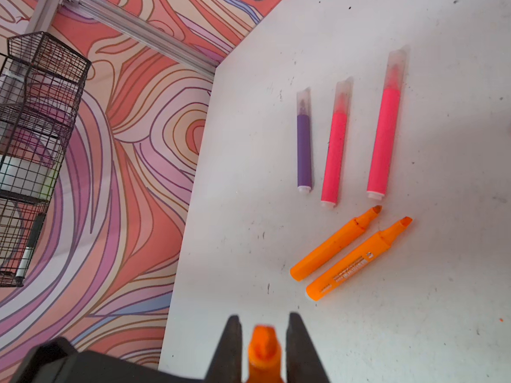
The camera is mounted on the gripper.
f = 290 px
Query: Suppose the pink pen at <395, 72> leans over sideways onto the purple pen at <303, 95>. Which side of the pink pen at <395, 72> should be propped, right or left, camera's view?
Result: Left.
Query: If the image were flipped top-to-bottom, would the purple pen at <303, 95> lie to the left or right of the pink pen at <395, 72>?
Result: Left.
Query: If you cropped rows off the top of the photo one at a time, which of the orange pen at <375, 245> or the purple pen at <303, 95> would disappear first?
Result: The purple pen.
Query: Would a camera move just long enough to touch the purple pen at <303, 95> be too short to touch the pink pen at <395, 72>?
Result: No.
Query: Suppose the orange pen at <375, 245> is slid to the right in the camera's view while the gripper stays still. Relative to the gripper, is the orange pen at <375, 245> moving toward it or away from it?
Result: Away from it.
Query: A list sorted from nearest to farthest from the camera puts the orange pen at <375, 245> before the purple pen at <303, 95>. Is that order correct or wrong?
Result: Correct.
